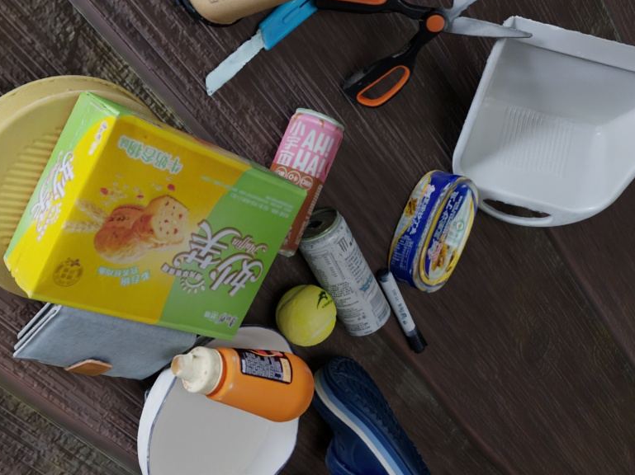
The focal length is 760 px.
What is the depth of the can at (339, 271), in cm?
83.6
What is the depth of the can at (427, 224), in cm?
91.0
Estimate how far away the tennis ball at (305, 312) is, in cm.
81.1
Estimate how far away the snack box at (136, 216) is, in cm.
64.0
